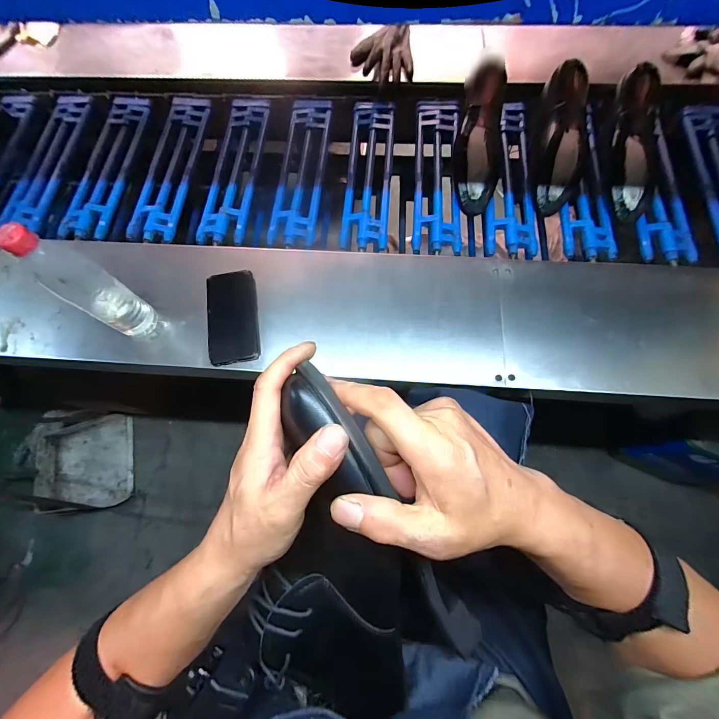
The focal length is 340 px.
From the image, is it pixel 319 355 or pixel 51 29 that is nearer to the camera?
pixel 319 355

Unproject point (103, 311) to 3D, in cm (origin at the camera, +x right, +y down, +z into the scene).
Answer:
(-40.2, -7.6, 54.7)

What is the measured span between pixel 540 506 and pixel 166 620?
0.24 metres

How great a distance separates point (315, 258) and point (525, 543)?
519 millimetres

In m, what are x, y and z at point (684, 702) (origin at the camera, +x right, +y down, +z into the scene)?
(0.192, 0.202, 0.202)

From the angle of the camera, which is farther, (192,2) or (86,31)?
(86,31)

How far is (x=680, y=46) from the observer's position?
0.84m

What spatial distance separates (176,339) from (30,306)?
0.842 ft

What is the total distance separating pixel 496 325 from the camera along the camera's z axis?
0.56 metres

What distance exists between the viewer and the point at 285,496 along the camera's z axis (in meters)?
0.20

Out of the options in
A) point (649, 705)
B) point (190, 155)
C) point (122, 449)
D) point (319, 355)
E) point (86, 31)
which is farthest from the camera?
point (122, 449)

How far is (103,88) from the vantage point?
89.1 centimetres

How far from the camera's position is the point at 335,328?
1.888 feet

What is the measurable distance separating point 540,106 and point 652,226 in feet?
1.16

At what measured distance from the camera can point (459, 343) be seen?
0.56m

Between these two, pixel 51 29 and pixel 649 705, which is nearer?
pixel 649 705

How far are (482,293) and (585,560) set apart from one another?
1.488ft

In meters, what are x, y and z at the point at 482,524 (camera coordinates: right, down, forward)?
(0.068, 0.090, 0.189)

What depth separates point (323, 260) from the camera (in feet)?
1.96

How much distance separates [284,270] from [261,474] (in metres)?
0.46

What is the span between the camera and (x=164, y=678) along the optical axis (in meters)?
0.23

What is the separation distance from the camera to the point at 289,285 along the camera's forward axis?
1.981 ft

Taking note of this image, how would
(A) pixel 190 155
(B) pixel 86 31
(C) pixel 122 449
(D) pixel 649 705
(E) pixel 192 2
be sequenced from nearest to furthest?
(D) pixel 649 705
(E) pixel 192 2
(A) pixel 190 155
(B) pixel 86 31
(C) pixel 122 449
